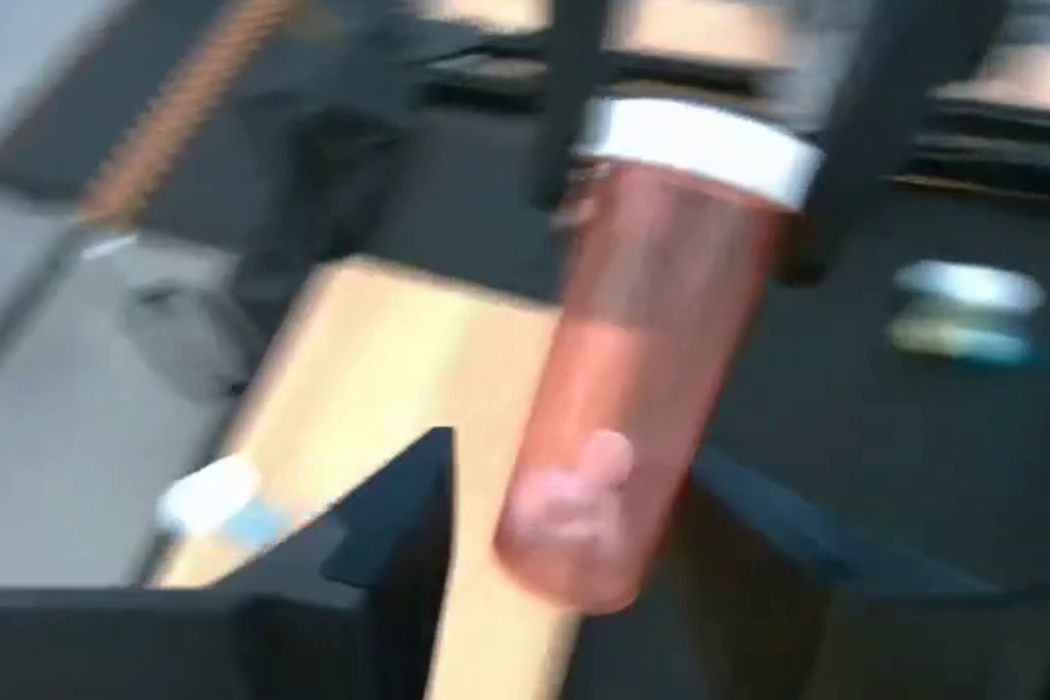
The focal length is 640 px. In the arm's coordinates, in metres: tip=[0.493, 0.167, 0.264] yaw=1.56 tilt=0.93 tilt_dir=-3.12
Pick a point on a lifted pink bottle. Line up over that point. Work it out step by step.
Lifted pink bottle: pixel (630, 386)
Where the gripper would land: (547, 463)
Offset right in the image ≈ 0.009 m
Offset up in the image ≈ -0.005 m (measured in the arm's xy plane; from this camera angle, the point appears above the landing spot)
Image right, in the arm's axes = (cos(yaw), sin(yaw)) = (cos(1.56), sin(1.56)) = (0.011, 1.000)
Image up, in the arm's axes = (-sin(yaw), cos(yaw)) = (-1.000, 0.011)
Move = offset right × image right + offset up × image up = 0.009 × (0.011, 1.000) + (-0.005) × (-1.000, 0.011) = (0.005, 0.009) m
Goal = tip + move = (0.493, 0.167) + (0.005, 0.009) = (0.498, 0.176) m
Distance to move = √(0.005² + 0.009²) = 0.010 m
Lined up to begin with (within 0.02 m)? 0.010 < 0.02, so yes
